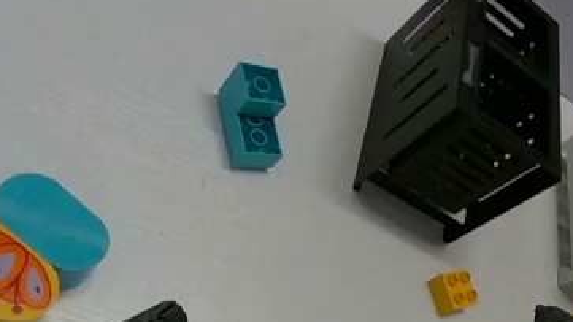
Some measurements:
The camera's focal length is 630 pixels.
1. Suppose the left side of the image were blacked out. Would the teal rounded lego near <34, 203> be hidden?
Yes
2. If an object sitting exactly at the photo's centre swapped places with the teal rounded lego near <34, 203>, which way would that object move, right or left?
Left
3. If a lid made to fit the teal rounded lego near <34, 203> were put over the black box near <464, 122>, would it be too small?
Yes
